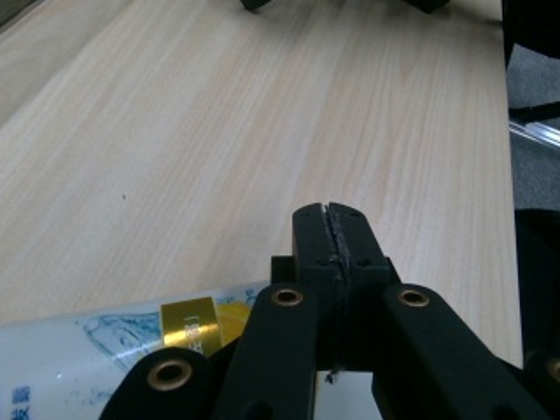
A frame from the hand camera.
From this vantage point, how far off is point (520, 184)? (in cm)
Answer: It's about 117.2 cm away.
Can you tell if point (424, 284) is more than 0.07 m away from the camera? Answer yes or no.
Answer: Yes
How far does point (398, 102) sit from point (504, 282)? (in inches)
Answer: Around 4.2 in, point to point.
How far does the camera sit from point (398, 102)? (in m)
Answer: About 0.207 m.
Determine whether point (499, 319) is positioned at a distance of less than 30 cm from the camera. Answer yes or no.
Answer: Yes
